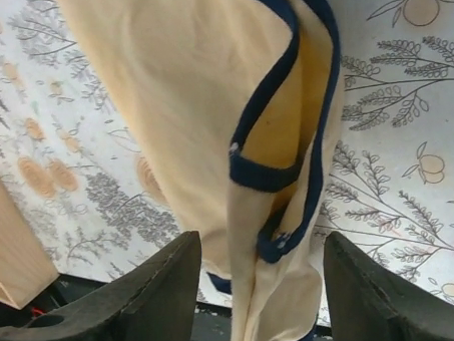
Sideways adjustment for the cloth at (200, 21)?
left: 25 millimeters
How far away along the pointing direction is the cloth from the gripper fingertips?
approx. 86 millimeters
